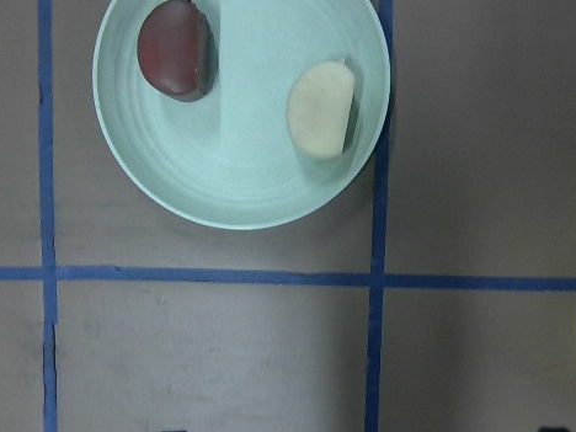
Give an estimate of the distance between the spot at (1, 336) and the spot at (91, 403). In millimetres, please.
83 mm

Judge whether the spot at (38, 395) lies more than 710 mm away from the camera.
no

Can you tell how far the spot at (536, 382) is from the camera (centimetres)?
40.9 cm

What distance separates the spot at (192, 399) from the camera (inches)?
16.7 in

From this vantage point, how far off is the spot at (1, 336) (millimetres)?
431 mm

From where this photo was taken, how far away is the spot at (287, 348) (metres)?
0.419 m

